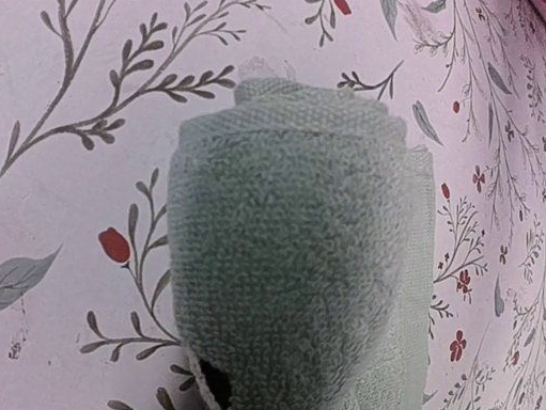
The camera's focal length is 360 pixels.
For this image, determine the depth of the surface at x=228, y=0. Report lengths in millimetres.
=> Somewhere near 116 millimeters.
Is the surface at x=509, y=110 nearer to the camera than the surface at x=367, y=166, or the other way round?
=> The surface at x=367, y=166, by the look of it.
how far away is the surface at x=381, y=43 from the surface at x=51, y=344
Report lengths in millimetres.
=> ~174 millimeters
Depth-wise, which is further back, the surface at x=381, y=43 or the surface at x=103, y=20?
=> The surface at x=381, y=43 is farther.
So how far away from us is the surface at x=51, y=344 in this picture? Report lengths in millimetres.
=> That's 85 millimeters.
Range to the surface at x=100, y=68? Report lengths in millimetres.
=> It's about 95 millimeters away.
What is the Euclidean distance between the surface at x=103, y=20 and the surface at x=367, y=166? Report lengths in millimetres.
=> Roughly 92 millimeters.
